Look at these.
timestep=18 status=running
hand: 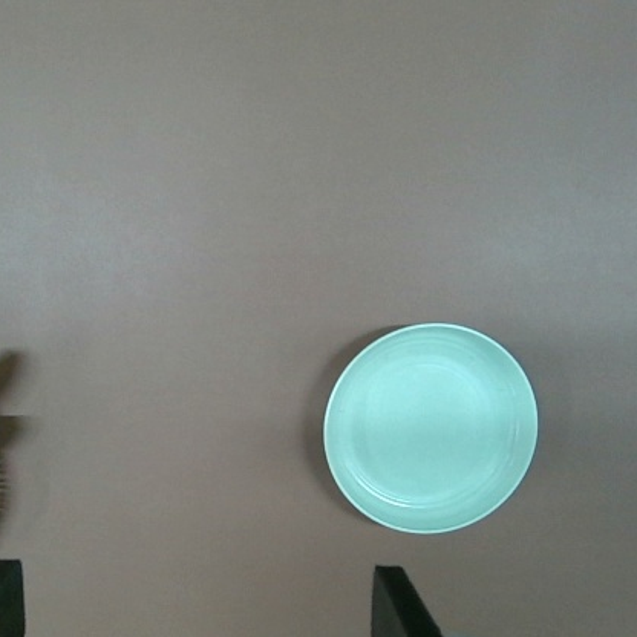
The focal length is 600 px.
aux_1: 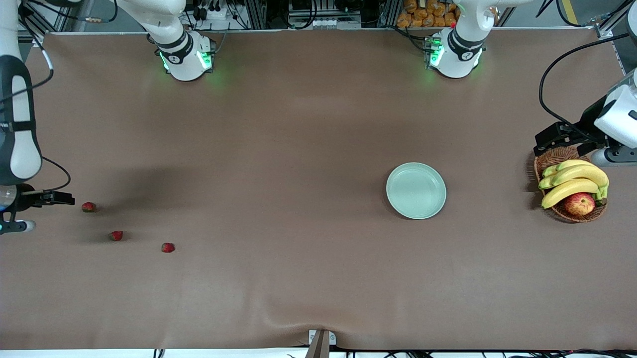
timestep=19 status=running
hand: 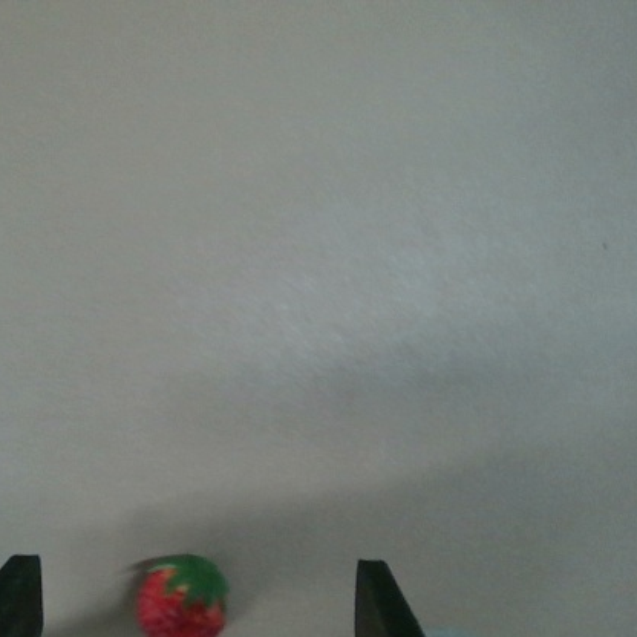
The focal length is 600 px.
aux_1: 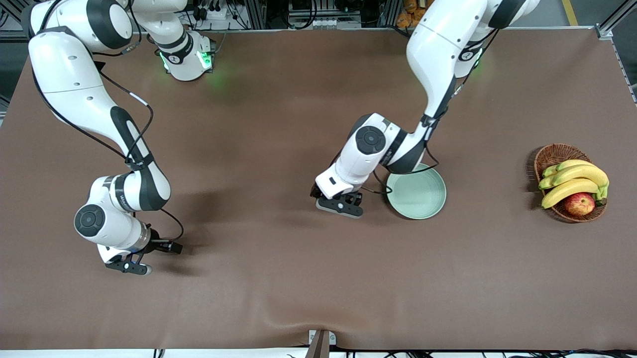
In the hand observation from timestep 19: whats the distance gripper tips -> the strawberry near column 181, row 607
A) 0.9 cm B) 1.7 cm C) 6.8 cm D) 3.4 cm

D) 3.4 cm

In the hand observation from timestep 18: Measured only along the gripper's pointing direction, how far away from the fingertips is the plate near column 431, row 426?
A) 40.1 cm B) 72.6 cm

A) 40.1 cm

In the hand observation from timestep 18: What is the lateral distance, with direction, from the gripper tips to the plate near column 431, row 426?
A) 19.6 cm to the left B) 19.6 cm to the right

B) 19.6 cm to the right

